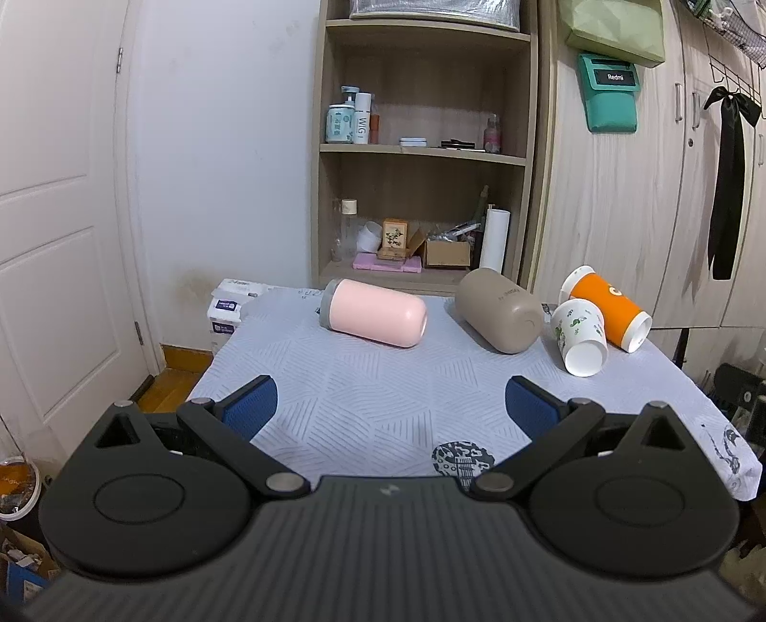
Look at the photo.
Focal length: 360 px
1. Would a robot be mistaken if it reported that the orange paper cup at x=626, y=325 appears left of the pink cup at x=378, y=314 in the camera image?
yes
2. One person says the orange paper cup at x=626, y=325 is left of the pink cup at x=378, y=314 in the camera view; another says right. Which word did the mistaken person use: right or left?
left
